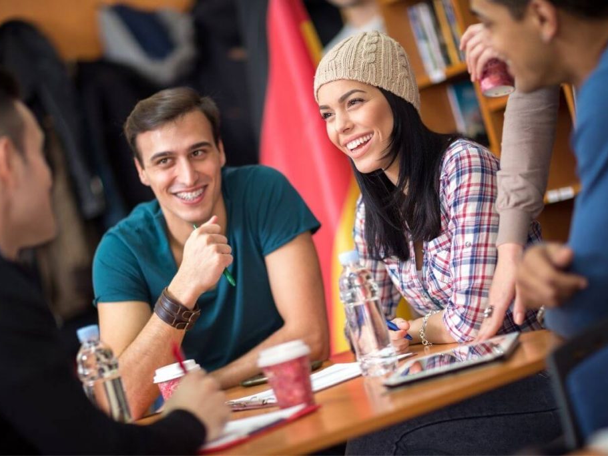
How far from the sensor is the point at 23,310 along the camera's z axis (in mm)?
1167

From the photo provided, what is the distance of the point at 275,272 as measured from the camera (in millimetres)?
2331

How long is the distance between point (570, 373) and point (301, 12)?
3.11 meters

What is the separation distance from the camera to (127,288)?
2.25 meters

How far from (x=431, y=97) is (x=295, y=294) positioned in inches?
69.0

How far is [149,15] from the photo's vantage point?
447 cm

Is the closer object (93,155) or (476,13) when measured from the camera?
(476,13)

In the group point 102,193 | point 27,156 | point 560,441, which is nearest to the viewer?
point 560,441

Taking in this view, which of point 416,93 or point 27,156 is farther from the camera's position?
point 416,93

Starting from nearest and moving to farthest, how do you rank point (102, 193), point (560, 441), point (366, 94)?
point (560, 441) → point (366, 94) → point (102, 193)

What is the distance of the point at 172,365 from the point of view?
69.7 inches

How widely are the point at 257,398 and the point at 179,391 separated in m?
0.32

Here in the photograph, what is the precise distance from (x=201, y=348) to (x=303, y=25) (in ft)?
6.67

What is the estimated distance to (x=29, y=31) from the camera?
14.2 feet

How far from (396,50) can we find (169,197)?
0.79 m

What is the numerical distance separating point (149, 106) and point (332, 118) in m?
0.60

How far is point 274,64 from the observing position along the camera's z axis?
3934 mm

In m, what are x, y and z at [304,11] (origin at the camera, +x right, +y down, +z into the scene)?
(0.00, -1.06, 3.93)

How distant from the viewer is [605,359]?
1.03 m

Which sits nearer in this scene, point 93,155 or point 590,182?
point 590,182

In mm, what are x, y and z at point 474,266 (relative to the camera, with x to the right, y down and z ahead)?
(384, 86, 1812)

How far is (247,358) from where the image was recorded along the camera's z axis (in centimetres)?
214

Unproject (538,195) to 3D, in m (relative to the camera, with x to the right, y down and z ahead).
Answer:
(0.51, -0.07, 1.75)
